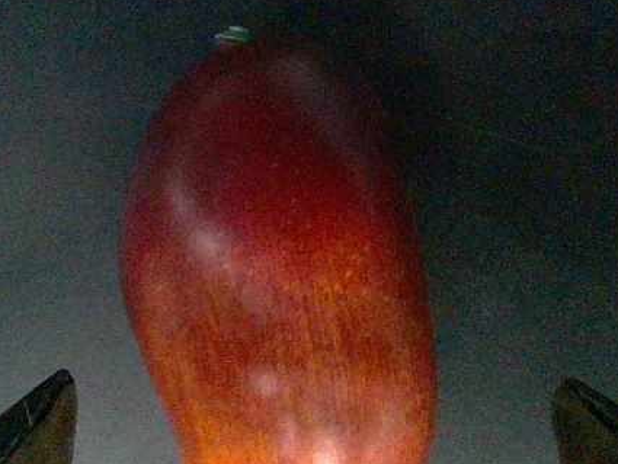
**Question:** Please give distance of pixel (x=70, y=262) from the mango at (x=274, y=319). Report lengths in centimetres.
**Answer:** Roughly 8.4 centimeters.

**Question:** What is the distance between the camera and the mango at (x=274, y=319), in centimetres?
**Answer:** Looks like 9.6 centimeters.

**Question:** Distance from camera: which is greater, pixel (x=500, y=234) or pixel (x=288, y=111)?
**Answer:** Pixel (x=500, y=234) lies farther out.

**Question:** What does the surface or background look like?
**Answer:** Plain, dark and greyish

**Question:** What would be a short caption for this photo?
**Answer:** Close-up of a red and orange mango

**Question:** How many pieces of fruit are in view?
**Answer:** One

